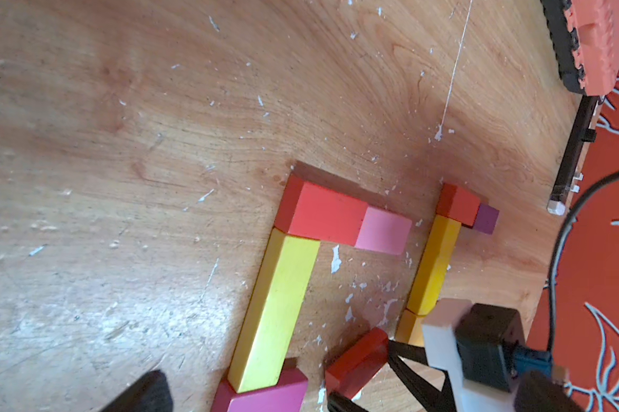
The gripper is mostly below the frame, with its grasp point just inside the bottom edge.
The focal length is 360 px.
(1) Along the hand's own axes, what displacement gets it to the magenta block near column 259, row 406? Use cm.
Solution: 4.9 left, 11.9 down and 7.3 forward
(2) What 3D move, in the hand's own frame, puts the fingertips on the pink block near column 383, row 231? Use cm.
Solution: 3.1 right, 5.7 down and 15.8 forward
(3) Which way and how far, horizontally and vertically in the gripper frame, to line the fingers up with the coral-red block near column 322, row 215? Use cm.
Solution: 1.1 left and 2.3 down
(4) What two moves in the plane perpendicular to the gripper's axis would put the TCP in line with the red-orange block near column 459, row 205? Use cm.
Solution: 11.2 right and 7.8 down
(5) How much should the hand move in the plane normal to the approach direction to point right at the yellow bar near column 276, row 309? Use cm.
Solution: 3.8 left and 6.5 down
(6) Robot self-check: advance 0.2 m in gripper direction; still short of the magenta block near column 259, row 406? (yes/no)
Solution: no
